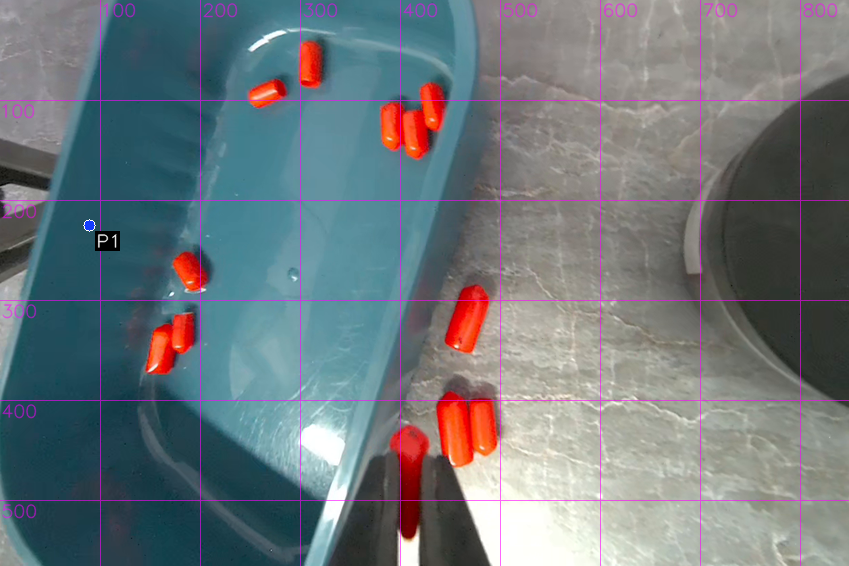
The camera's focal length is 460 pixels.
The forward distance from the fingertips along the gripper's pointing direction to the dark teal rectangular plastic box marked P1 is 11.6 centimetres.
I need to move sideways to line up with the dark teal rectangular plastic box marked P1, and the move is 14.0 centimetres to the left.
